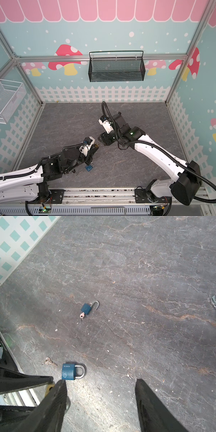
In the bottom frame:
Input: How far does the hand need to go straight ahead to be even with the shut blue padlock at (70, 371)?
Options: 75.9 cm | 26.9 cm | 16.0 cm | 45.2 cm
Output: 16.0 cm
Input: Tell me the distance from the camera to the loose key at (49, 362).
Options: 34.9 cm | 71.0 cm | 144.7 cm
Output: 34.9 cm
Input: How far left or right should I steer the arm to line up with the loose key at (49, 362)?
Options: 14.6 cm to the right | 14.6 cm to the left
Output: 14.6 cm to the left
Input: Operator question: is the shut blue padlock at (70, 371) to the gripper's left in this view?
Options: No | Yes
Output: Yes
